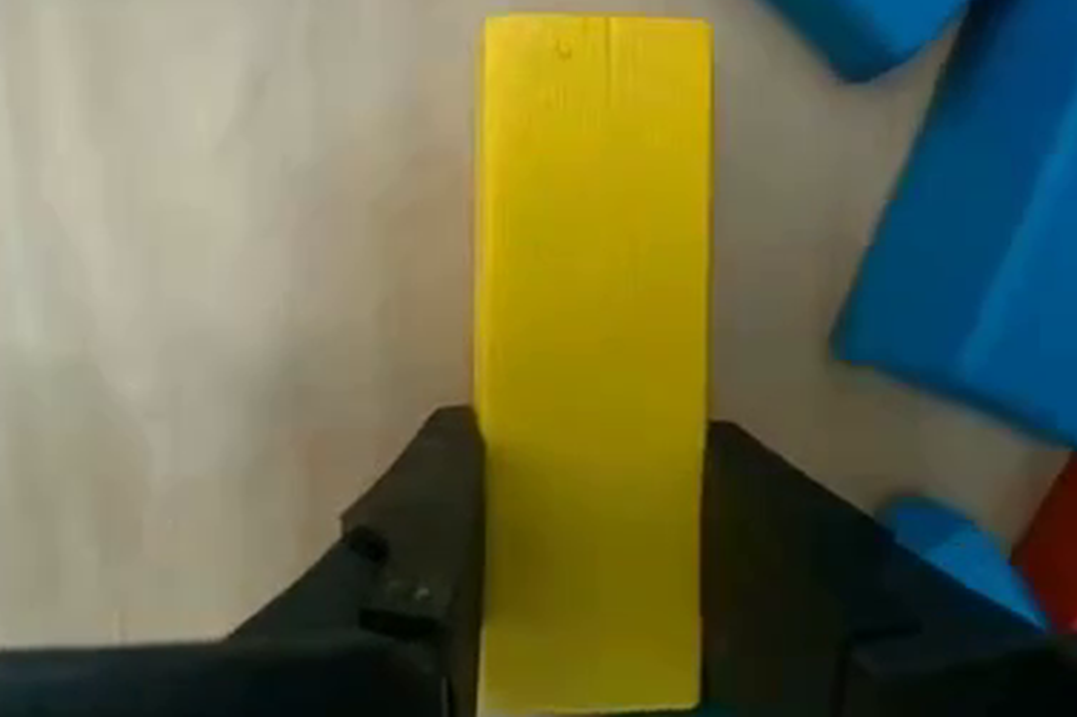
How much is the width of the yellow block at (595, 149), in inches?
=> 0.9 inches
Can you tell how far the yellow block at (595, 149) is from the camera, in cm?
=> 9.2 centimetres
